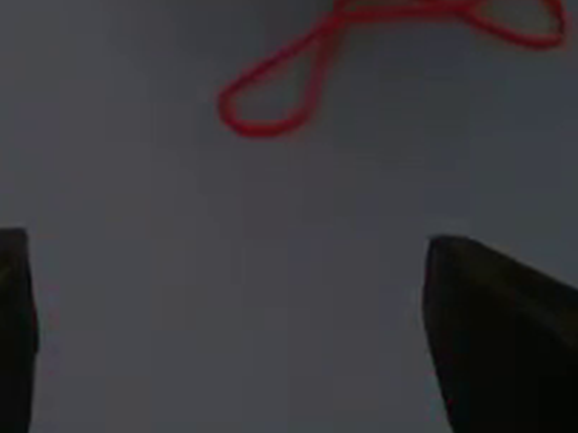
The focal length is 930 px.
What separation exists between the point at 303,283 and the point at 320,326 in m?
0.01

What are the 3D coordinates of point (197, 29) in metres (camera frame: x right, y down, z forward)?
(-0.032, -0.064, 0.313)

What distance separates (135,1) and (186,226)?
0.10 metres

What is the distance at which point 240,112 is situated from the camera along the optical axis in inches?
11.59

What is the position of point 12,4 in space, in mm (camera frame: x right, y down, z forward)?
(-97, -74, 309)

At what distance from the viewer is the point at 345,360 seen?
0.819 ft

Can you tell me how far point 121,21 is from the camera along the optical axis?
31.1cm

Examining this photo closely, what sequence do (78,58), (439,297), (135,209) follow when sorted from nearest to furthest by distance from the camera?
1. (439,297)
2. (135,209)
3. (78,58)

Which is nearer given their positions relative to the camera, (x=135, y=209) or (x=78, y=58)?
(x=135, y=209)

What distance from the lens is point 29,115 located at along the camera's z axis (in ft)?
0.92

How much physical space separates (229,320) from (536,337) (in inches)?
6.65

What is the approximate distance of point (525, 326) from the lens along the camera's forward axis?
0.291ft

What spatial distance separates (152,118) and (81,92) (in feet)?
0.08

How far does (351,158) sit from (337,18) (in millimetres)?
63

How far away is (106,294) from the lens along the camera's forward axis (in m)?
0.25

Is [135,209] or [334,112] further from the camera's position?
[334,112]

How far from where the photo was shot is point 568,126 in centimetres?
31.0

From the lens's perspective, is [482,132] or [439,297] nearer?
[439,297]

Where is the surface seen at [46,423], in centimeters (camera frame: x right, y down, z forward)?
(-6.0, 5.1, 22.7)

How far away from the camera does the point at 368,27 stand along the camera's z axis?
12.80 inches

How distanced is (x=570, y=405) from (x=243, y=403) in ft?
0.53

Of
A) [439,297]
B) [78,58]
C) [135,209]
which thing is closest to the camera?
[439,297]

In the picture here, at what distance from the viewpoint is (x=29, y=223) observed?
259mm
